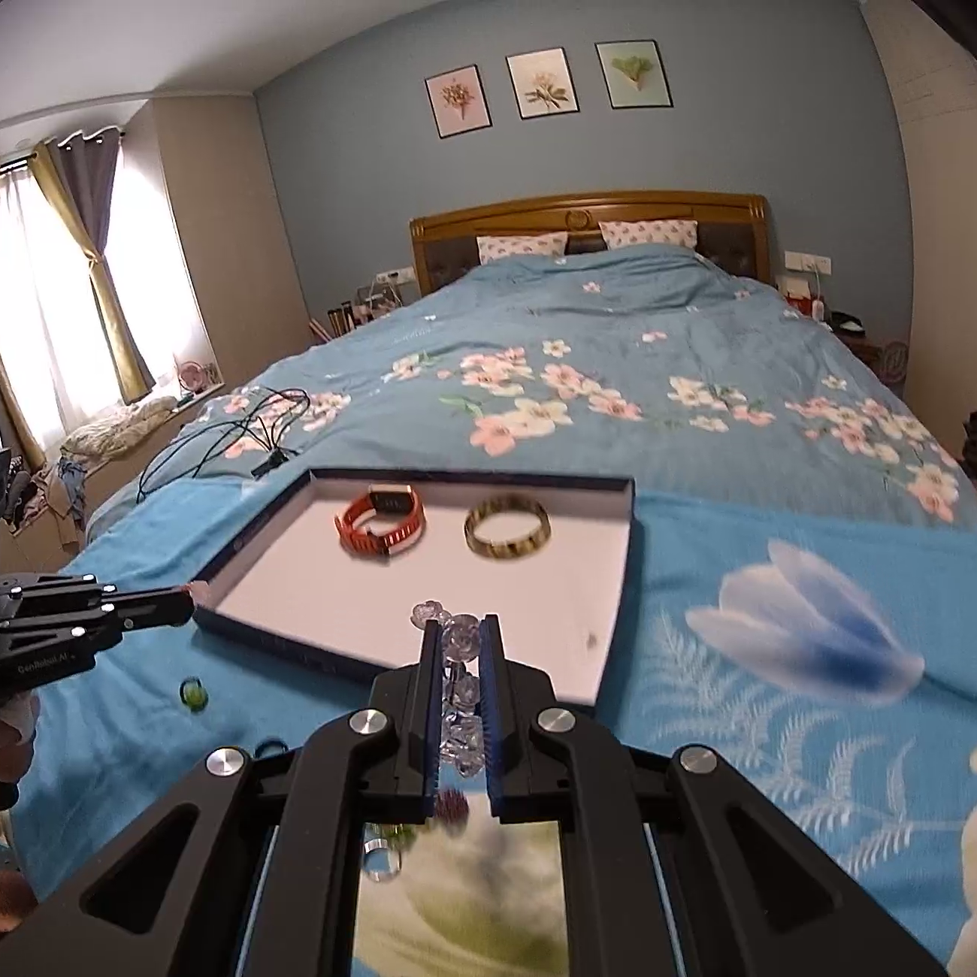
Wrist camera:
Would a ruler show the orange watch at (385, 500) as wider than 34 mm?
Yes
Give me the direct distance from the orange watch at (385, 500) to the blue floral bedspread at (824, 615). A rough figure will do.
334 mm
